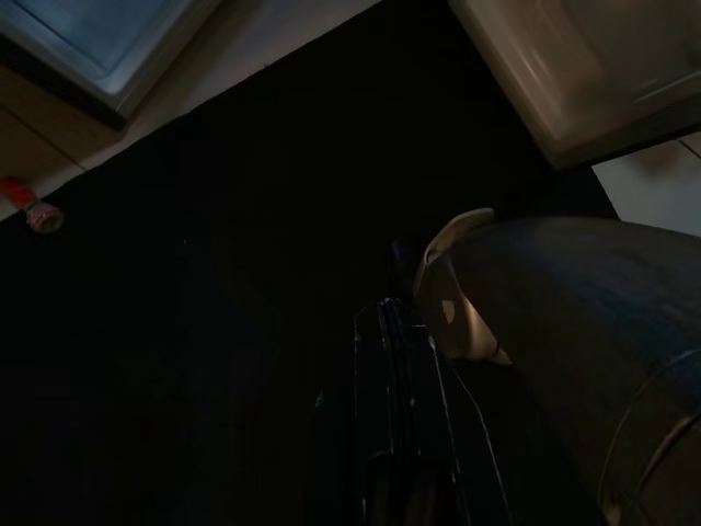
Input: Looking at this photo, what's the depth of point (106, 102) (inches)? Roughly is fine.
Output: Roughly 21 inches
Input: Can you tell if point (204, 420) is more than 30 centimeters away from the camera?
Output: Yes
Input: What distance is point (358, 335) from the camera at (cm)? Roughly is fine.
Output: Roughly 9 centimeters
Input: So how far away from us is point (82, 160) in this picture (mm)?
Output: Roughly 601 millimeters
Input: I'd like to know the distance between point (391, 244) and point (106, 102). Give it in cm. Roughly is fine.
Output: Roughly 40 centimeters
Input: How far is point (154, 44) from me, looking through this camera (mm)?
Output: Roughly 536 millimeters
